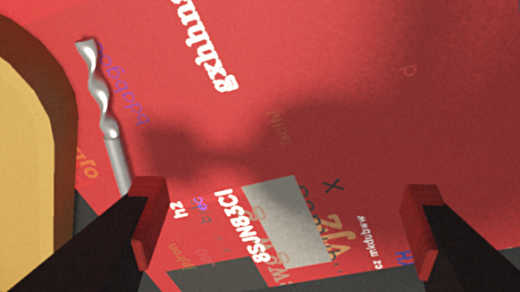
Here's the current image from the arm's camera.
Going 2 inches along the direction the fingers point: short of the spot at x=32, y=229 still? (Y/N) N.
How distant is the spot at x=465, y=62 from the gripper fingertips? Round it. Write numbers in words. Three inches.
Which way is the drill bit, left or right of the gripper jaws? Left.
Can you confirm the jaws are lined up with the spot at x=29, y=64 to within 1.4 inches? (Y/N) N.
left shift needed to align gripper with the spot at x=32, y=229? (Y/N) Y.
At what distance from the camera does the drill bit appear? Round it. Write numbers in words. Five inches.
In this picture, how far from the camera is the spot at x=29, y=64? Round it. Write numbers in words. Five inches.
